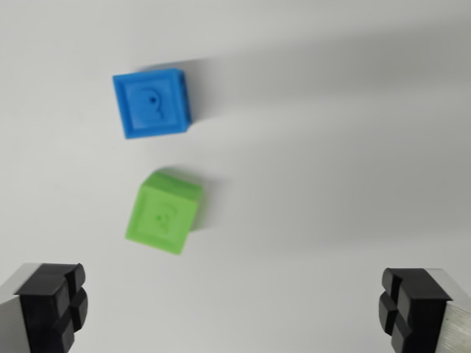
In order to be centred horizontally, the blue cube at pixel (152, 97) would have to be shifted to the right.
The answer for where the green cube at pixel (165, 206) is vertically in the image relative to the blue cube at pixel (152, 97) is down.
